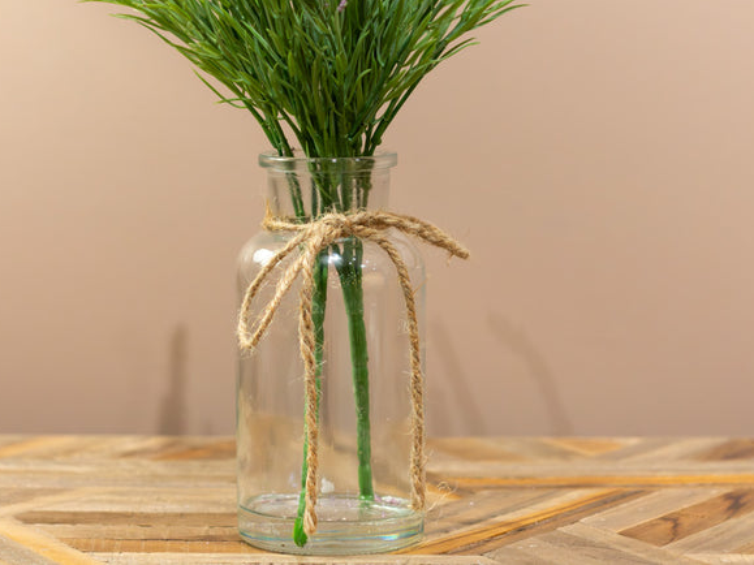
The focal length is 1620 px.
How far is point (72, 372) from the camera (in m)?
0.92
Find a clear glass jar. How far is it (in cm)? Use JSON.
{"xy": [339, 380], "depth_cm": 69.4}
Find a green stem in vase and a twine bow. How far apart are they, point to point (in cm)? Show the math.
Green stem in vase: pixel (319, 354), depth: about 69.0 cm
Twine bow: pixel (305, 263), depth: about 66.6 cm
Offset in the image plane: about 4.2 cm
Depth offset = 69.0 - 66.6 = 2.4 cm
Distance = sqrt(offset in the image plane^2 + depth offset^2) = sqrt(4.2^2 + 2.4^2) = 4.8 cm
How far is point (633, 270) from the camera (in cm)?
90.0
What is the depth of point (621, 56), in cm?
89.9
